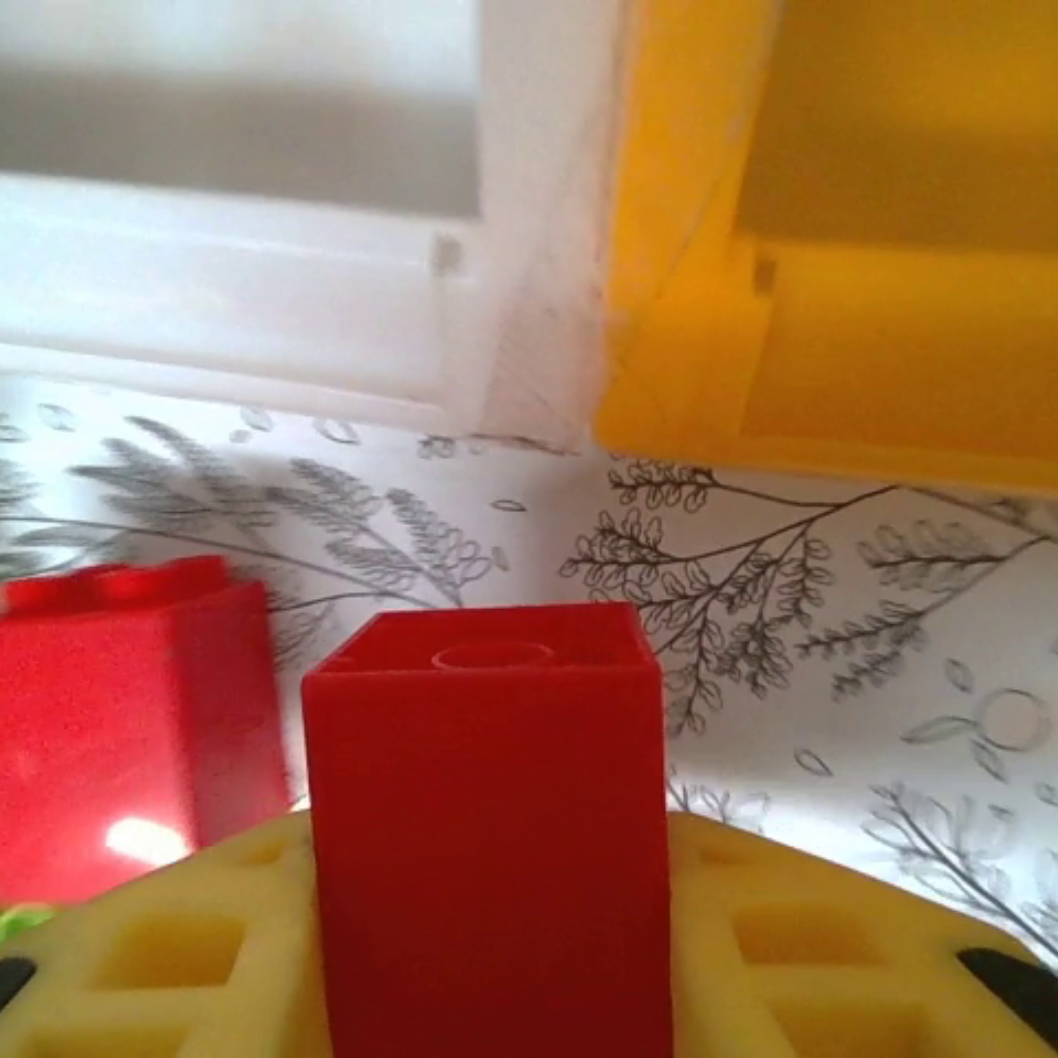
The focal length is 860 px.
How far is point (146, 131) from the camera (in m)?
0.13
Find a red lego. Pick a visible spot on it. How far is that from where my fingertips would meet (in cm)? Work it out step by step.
Where the fingertips would meet: pixel (493, 856), depth ≈ 9.3 cm
Red lego: pixel (483, 743), depth ≈ 7.4 cm
Ahead = object depth - fingertip depth = 7.4 - 9.3 = -1.9 cm
Right of the fingertips ≈ -0.1 cm
Down from the fingertips ≈ -1.7 cm
Distance = sqrt(ahead^2 + right^2 + down^2) = sqrt((-1.9)^2 + (-0.1)^2 + (-1.7)^2) = 2.6 cm
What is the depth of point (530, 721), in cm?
7.4
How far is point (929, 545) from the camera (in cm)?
12.1
